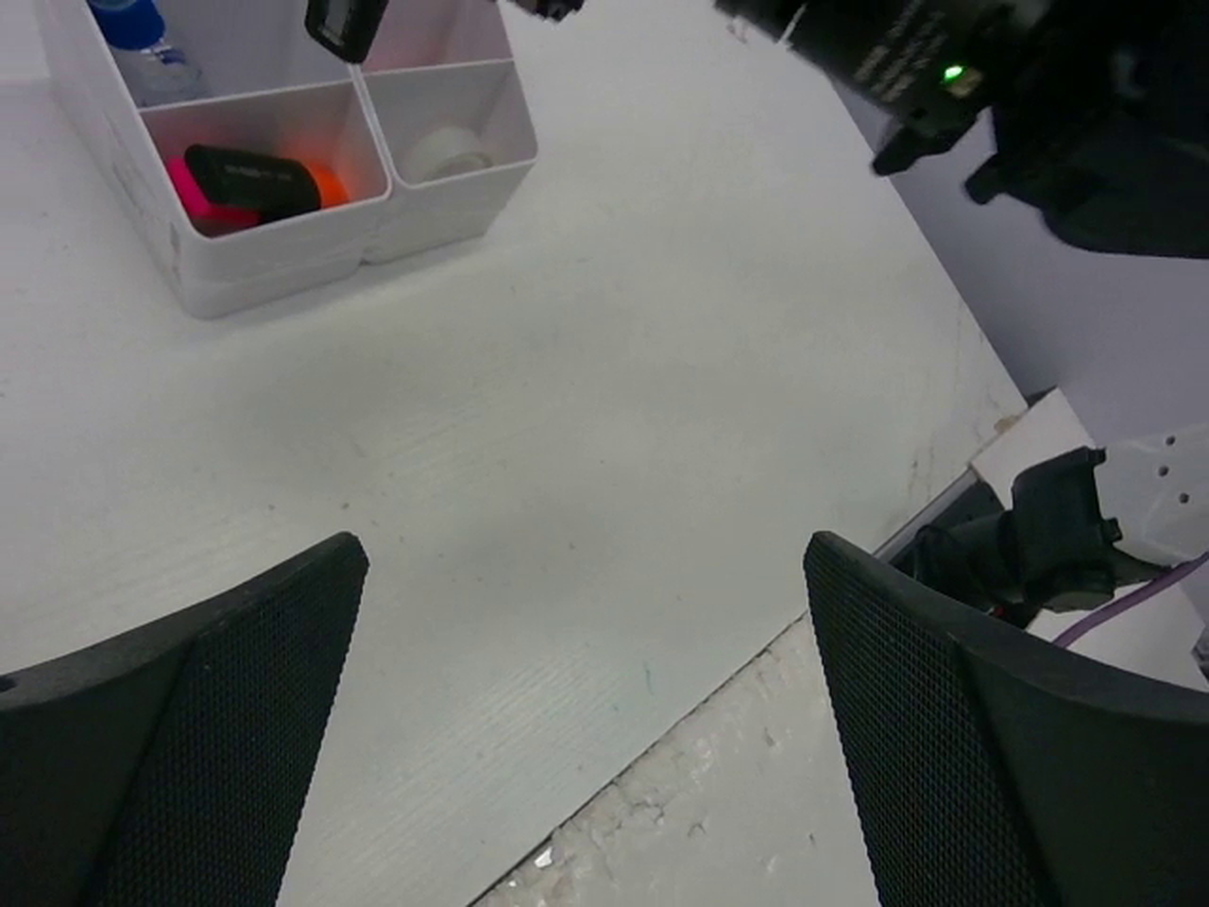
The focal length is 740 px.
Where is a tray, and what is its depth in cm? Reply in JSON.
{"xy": [284, 261], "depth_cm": 34.2}
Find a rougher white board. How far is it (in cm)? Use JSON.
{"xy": [758, 794], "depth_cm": 41.2}
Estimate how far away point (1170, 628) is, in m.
0.69
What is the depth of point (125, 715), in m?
0.08
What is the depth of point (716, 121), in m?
0.61
